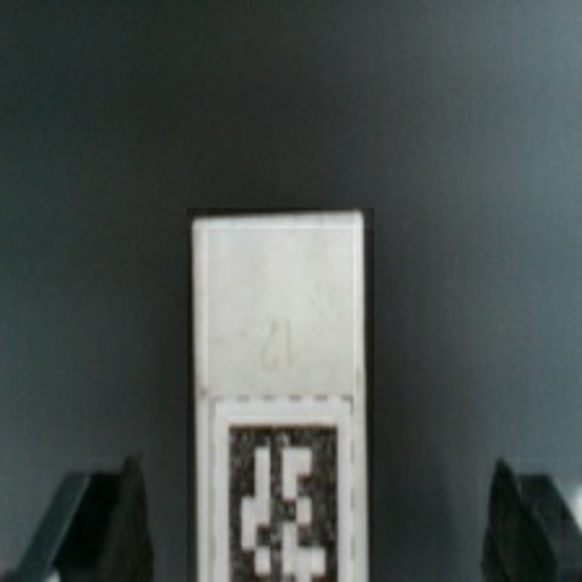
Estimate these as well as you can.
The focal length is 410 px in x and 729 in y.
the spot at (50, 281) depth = 11.2 cm
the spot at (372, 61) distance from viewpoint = 10.7 cm
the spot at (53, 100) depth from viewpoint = 11.2 cm
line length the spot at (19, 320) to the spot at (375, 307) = 9.7 cm
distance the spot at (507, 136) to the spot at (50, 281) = 12.2 cm
